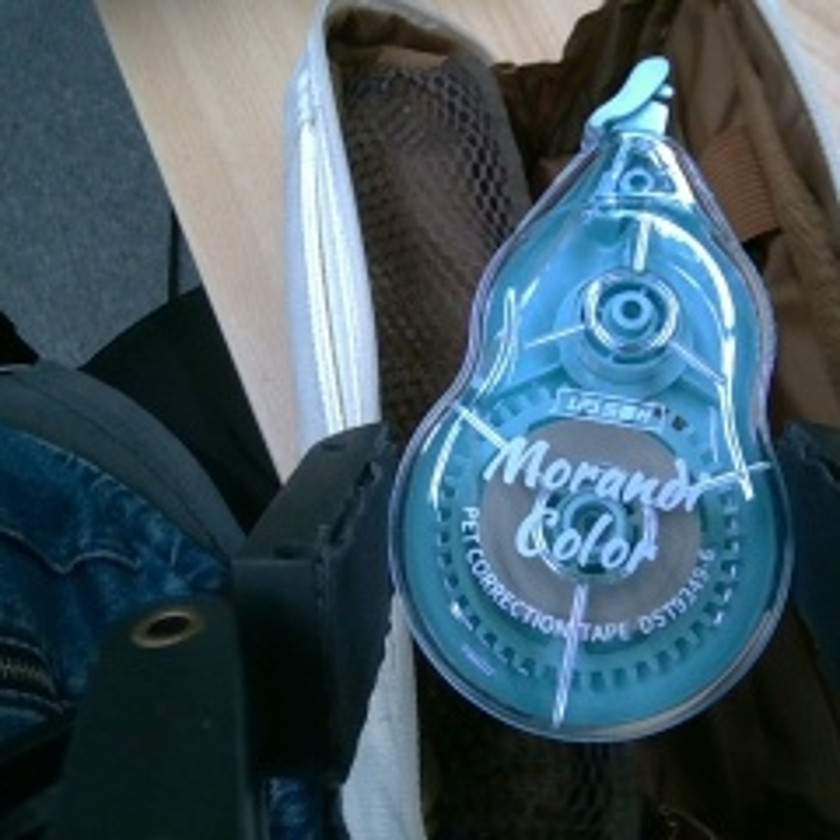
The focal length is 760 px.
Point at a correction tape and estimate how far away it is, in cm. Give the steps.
Location: (589, 526)
Endpoints: (431, 415), (766, 390)
Apparent size = √((766 − 431)² + (415 − 390)²) = 336 px
Real size ≈ 3.9 cm
Depth = focal length × real size / apparent size = 760 × 3.9 / 336 = 8.8 cm
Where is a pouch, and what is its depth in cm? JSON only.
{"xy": [435, 131], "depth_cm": 18.8}
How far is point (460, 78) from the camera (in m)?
0.195
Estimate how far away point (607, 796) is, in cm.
14.1
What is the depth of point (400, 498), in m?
0.090
